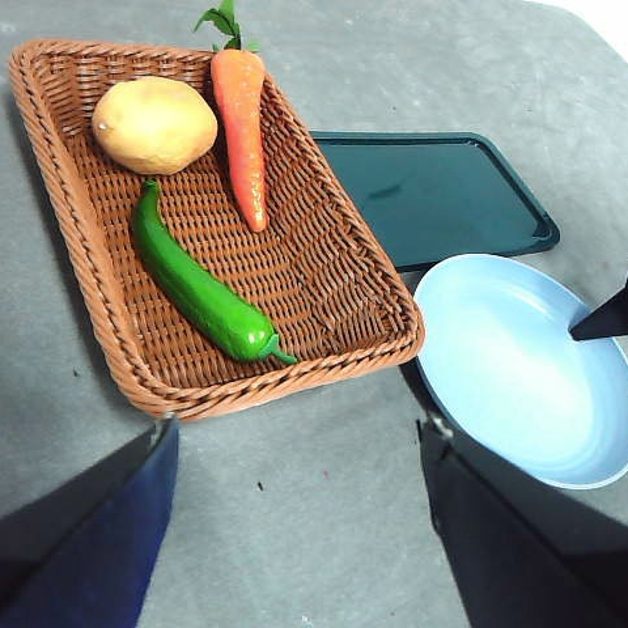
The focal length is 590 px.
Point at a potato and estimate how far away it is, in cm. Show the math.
Pixel: (156, 126)
Edge pixels: (111, 158), (195, 90)
Span in pixels = √((195 - 111)² + (158 - 90)²) = 108 px
Real span ≈ 7.5 cm
Distance from the camera = focal length × real span / span in pixels = 590 × 7.5 / 108 = 41.0 cm
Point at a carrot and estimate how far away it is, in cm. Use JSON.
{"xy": [238, 126], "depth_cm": 43.0}
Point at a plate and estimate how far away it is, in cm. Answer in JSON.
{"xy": [526, 374], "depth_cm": 46.9}
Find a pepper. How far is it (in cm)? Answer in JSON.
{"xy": [195, 280], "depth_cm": 35.1}
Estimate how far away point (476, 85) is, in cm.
73.9
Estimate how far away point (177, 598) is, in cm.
28.8
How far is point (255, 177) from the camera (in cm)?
42.6
